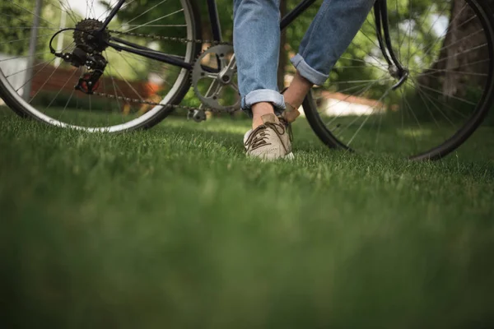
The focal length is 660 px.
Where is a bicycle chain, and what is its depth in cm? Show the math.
Pixel: (157, 104)
Endpoints: (93, 92), (235, 108)
Span in pixels = sqrt((235 - 93)**2 + (108 - 92)**2) = 143 px
Physical span ~ 42.9 cm
Depth = focal length * physical span / span in pixels = 660 * 42.9 / 143 = 198.0 cm
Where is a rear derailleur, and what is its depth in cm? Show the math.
Pixel: (86, 53)
Endpoints: (86, 19), (88, 94)
Span in pixels = sqrt((88 - 86)**2 + (94 - 19)**2) = 75 px
Physical span ~ 21.9 cm
Depth = focal length * physical span / span in pixels = 660 * 21.9 / 75 = 192.7 cm
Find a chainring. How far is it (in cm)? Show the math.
Pixel: (216, 79)
Endpoints: (212, 46), (221, 111)
Span in pixels = sqrt((221 - 212)**2 + (111 - 46)**2) = 66 px
Physical span ~ 19.8 cm
Depth = focal length * physical span / span in pixels = 660 * 19.8 / 66 = 198.0 cm
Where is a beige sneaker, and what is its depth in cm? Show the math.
Pixel: (268, 140)
Endpoints: (244, 136), (291, 143)
Span in pixels = sqrt((291 - 244)**2 + (143 - 136)**2) = 48 px
Physical span ~ 11.8 cm
Depth = focal length * physical span / span in pixels = 660 * 11.8 / 48 = 162.3 cm
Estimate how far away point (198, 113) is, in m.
2.010
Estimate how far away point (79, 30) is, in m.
1.916
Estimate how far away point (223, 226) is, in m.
1.102
